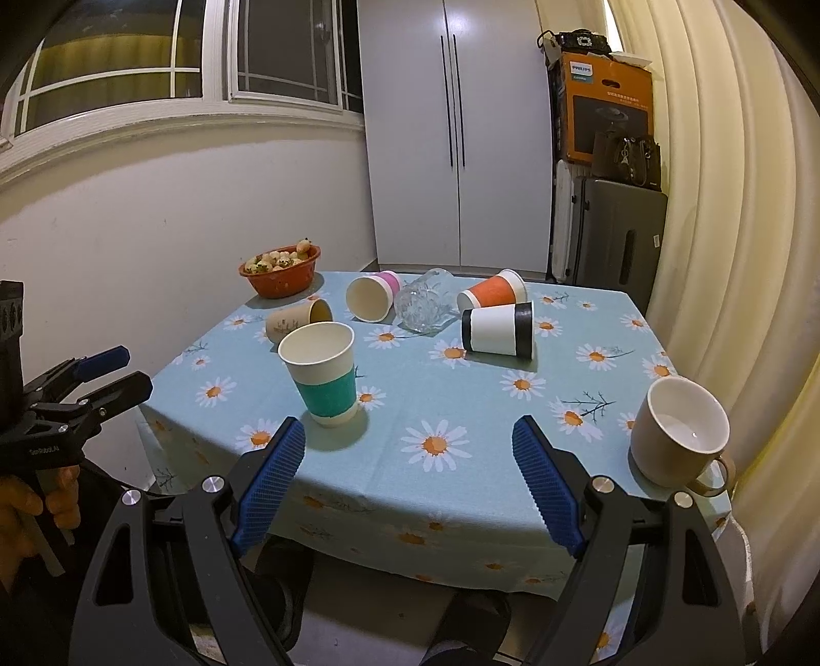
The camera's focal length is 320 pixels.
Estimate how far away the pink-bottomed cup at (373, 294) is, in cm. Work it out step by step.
Physical size ≈ 7.7 cm
Opposite edges: (349, 284), (393, 303)
Size in pixels = √((393 - 349)² + (303 - 284)²) = 48 px
Distance from the camera = focal length × physical size / size in pixels = 320 × 7.7 / 48 = 51.3 cm
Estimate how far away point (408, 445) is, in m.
0.29
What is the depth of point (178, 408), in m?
0.34
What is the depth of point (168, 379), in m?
0.40
